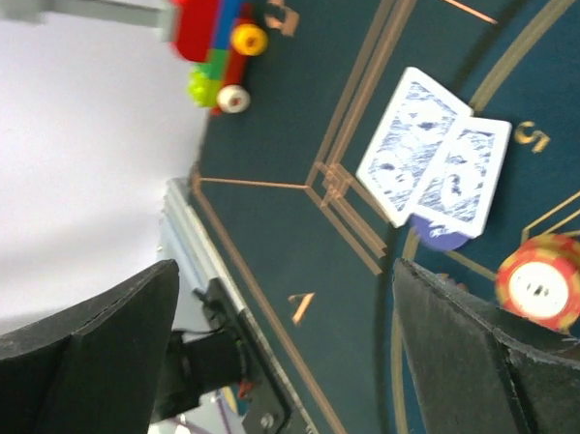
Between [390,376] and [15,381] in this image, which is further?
[390,376]

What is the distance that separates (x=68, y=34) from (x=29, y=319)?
1.641ft

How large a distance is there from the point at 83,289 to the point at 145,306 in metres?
0.694

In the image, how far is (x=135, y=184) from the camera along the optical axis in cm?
63.3

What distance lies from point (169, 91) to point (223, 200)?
0.168 metres

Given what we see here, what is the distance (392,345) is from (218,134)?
329 millimetres

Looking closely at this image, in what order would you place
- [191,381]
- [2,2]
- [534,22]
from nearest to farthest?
[534,22] → [2,2] → [191,381]

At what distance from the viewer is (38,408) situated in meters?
0.070

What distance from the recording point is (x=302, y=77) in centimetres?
37.2

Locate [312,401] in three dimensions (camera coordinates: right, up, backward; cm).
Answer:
(2.2, -18.1, -41.0)

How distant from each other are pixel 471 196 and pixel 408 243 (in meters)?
0.061

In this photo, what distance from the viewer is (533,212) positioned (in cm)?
22.0

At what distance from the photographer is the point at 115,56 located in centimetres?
48.9

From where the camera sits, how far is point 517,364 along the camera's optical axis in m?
0.065

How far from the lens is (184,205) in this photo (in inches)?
24.77

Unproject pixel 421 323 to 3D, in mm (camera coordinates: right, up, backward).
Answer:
(36, -29, -115)

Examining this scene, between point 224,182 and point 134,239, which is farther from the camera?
point 134,239

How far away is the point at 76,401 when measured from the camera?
3.23 inches

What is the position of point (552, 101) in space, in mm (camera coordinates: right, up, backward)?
(130, 58, -208)

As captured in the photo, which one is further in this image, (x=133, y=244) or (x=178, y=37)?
(x=133, y=244)

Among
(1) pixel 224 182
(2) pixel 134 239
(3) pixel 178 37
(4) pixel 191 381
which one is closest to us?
(3) pixel 178 37

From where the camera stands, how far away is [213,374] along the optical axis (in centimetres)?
46.6

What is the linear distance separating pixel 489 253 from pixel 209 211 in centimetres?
38.6
